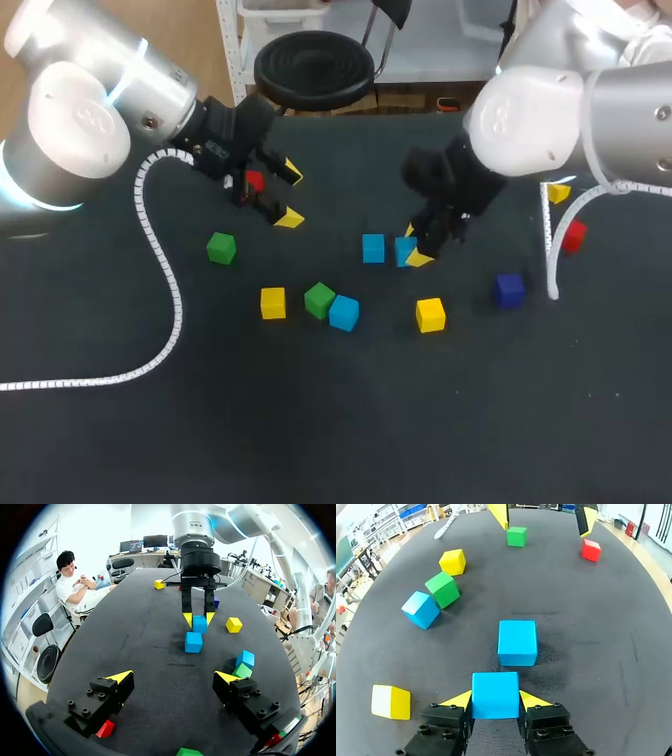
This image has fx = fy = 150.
**camera to the light blue cube located at x=495, y=695 distance pls**
Around 8.4 centimetres.

**what is distance of pixel x=516, y=579 to the camera**
Pixel x=516, y=579 sits about 19.2 centimetres away.

**Tell me the distance between the camera and pixel x=517, y=564.**
Approximately 21.1 centimetres.

**Where along the depth axis is pixel x=394, y=643, counting from the camera?**
I'd estimate 15.5 centimetres.

**Please compute the straight-line distance between pixel x=514, y=643 and the light blue cube located at x=495, y=695.**
I'd say 4.3 centimetres.

**What depth does the camera see pixel x=604, y=699 at?**
Estimated at 10.7 centimetres.

**How far away from the viewer does pixel x=580, y=650 sit?**
It's about 13.5 centimetres away.

